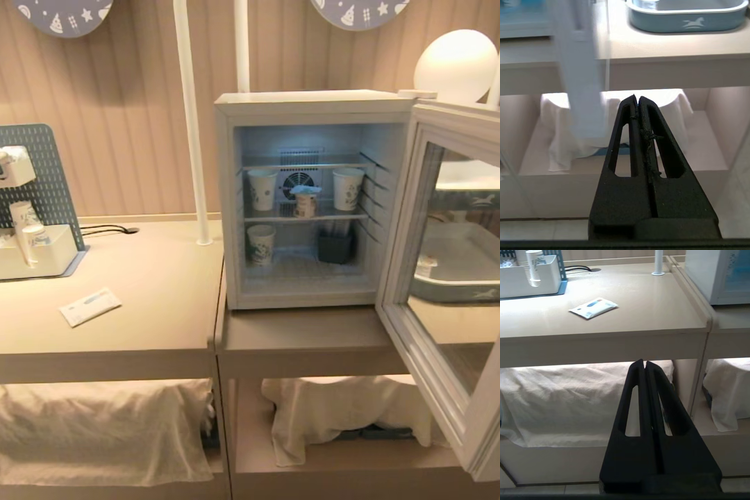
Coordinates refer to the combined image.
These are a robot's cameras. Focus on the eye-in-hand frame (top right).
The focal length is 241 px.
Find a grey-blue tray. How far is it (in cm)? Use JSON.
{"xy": [687, 18], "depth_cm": 64.5}
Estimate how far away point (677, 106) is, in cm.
85.7
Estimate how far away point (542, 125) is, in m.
1.123
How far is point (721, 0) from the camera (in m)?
0.817
